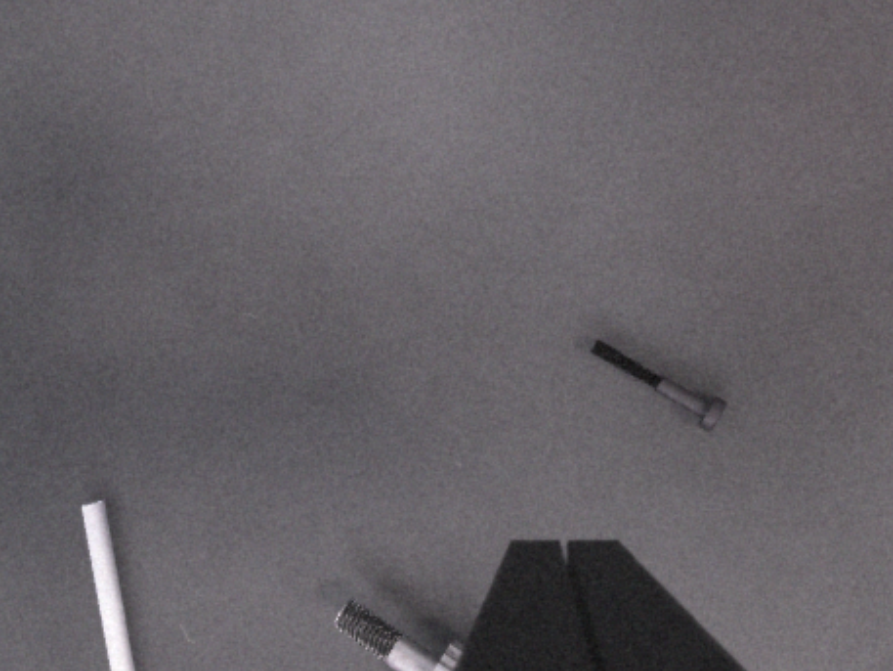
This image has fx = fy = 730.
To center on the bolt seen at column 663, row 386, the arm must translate right.
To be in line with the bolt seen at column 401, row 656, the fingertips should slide 1.1 inches left.
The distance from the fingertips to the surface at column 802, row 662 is 3.9 inches.
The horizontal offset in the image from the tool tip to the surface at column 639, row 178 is 1.0 inches right.
